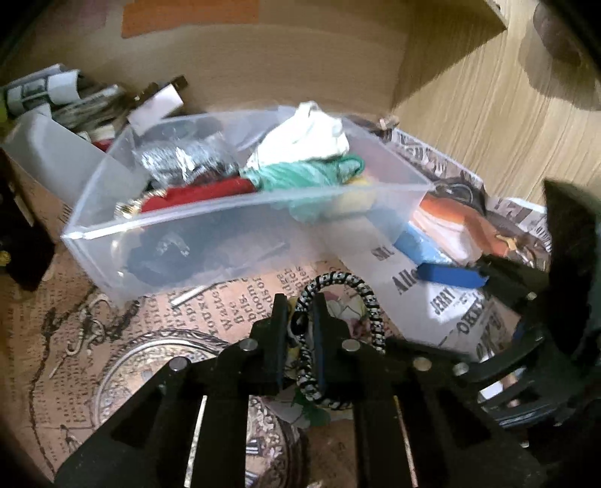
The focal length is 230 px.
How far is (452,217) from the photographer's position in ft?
0.819

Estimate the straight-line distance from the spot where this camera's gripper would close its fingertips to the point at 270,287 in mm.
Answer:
41

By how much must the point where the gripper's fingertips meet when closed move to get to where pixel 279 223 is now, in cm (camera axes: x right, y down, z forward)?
(-1.2, -4.6, 0.2)

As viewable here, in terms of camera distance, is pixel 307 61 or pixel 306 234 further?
pixel 307 61

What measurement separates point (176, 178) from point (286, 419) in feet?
0.574

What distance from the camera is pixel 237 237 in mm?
128

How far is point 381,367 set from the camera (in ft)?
0.210

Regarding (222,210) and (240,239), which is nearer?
(222,210)

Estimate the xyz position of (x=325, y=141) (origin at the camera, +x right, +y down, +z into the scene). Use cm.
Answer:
(2.2, -8.8, 18.7)

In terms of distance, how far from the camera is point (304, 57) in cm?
29.4

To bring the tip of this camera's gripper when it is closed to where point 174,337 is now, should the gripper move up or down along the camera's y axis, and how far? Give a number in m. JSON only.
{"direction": "down", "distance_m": 0.027}

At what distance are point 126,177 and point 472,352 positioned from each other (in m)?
0.320

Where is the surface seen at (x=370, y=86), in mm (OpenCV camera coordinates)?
(142, -319, 378)

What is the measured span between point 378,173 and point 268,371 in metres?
0.210

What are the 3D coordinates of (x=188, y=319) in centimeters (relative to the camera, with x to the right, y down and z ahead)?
(-7.6, 5.2, 13.6)

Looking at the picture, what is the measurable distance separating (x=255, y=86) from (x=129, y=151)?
23.9 cm

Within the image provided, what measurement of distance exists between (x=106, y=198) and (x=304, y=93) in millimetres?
359

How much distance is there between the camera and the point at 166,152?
141 millimetres

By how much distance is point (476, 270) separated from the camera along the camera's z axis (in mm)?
141

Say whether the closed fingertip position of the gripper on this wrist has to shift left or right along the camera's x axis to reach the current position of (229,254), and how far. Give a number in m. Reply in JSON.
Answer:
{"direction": "left", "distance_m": 0.044}

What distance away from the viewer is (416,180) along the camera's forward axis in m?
0.177

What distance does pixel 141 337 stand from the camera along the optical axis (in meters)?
0.118

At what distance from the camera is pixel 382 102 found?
41.6 centimetres

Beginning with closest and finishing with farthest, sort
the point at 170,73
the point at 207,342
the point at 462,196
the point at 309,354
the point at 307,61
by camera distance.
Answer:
the point at 309,354 → the point at 207,342 → the point at 170,73 → the point at 307,61 → the point at 462,196

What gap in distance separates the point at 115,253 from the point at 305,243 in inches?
4.78

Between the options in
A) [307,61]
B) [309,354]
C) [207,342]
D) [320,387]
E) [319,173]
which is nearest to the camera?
[320,387]

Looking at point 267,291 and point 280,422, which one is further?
point 267,291
